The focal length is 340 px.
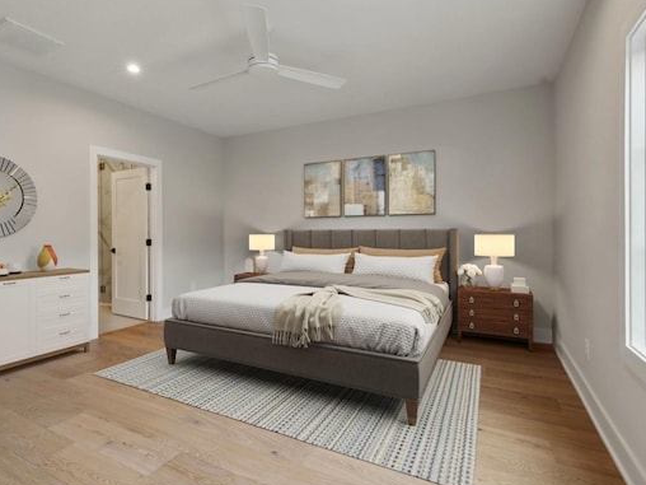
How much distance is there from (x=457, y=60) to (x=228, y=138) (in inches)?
142

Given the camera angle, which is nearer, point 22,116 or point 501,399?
point 501,399

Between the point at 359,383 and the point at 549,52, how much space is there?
315 cm

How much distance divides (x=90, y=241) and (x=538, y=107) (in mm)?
5022

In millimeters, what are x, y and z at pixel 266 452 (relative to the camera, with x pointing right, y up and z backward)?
(-307, -1114, -1805)

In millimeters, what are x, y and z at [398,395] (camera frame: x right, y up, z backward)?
(444, -912, -2087)

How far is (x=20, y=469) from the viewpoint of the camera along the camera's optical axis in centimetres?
159

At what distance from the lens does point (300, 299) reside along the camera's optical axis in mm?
2539

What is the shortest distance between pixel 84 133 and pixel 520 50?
4.30 m

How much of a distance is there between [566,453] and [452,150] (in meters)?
3.13

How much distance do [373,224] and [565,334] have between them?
7.38 feet

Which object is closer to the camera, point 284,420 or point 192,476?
point 192,476

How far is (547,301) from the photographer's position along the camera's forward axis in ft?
12.3

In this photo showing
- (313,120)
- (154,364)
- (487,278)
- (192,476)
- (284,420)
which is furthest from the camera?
(313,120)

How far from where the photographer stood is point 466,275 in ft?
12.3

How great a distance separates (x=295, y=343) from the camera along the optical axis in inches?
93.0

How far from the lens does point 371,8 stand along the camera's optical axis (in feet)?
7.74

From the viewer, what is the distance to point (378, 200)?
444 centimetres

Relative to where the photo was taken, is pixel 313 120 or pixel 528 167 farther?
pixel 313 120

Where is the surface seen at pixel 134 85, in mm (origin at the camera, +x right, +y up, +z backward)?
(-1997, 1649, -3443)

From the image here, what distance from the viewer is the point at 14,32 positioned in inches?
93.8

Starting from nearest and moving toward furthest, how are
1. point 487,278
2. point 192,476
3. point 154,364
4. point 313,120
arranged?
1. point 192,476
2. point 154,364
3. point 487,278
4. point 313,120

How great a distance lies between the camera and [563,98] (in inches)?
125
